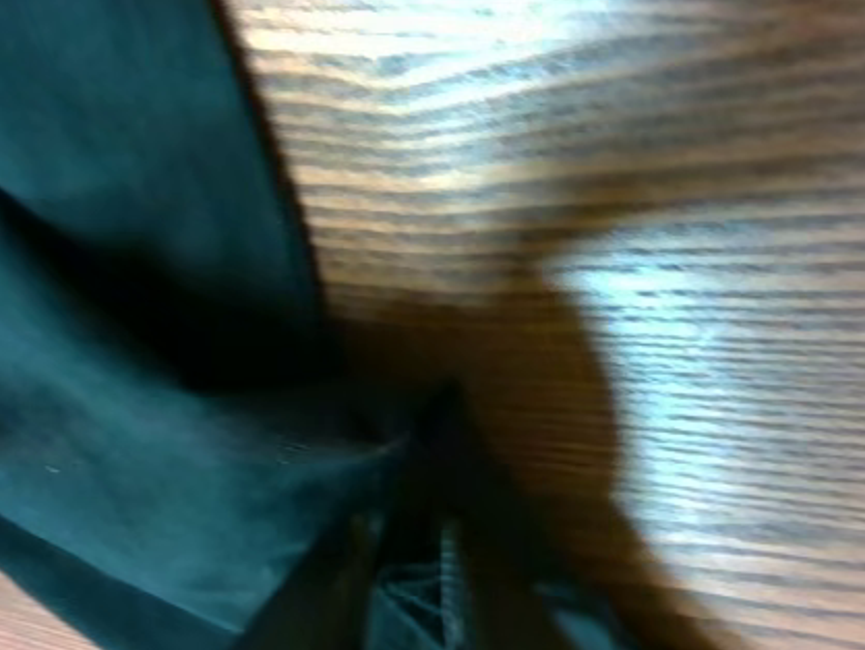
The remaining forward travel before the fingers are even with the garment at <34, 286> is 5.8 centimeters.
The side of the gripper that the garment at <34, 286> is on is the left.
